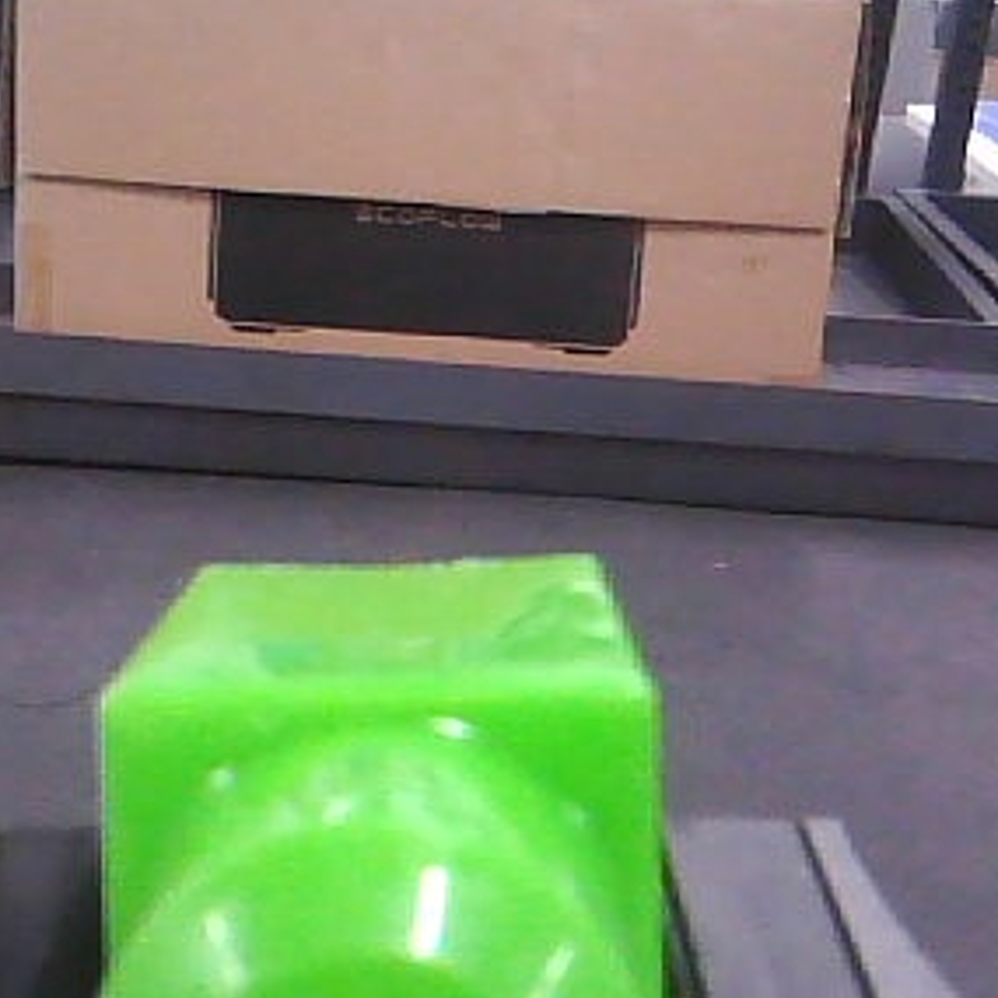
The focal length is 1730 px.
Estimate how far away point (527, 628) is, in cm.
10.1
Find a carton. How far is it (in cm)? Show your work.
Position in the image: (463, 162)
Endpoints: (14, 132), (842, 186)
Size in pixels = √((842 - 14)² + (186 - 132)²) = 830 px
Real size ≈ 44.8 cm
Depth = focal length × real size / size in pixels = 1730 × 44.8 / 830 = 93.4 cm
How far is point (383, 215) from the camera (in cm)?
95.0
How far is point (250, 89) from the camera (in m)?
0.928
